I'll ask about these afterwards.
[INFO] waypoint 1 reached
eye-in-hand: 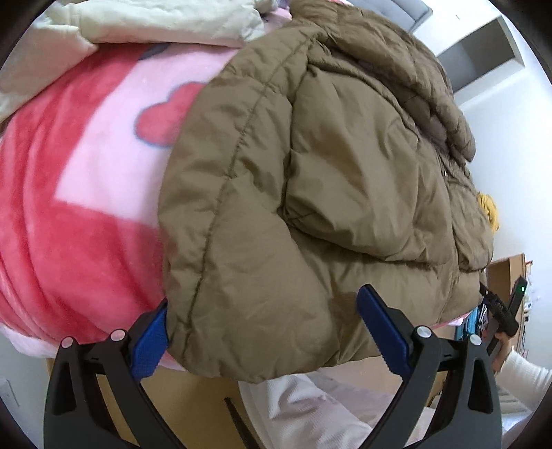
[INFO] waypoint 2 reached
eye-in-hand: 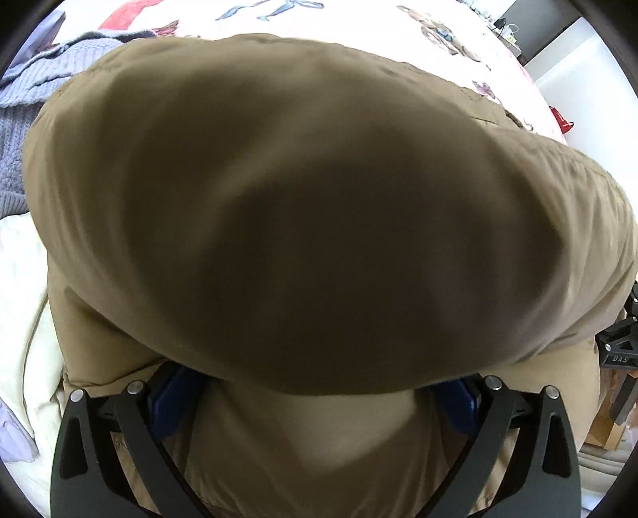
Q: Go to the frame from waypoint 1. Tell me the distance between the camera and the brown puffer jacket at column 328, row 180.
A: 12cm
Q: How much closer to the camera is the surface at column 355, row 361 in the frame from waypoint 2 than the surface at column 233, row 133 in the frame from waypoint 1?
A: 4cm
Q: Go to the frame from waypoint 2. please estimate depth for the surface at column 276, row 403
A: 9cm
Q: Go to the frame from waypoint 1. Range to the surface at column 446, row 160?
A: 26cm
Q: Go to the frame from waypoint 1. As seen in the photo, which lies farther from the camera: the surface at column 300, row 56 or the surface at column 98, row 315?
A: the surface at column 300, row 56
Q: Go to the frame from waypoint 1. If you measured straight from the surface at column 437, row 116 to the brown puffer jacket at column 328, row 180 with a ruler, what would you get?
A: 31cm
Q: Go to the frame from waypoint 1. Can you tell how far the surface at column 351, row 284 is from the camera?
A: 13cm
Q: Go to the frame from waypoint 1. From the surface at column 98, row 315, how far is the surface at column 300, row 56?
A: 26cm
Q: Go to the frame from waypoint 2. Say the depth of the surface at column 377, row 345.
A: 6cm
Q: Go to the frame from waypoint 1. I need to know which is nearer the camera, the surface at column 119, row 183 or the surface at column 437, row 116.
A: the surface at column 119, row 183
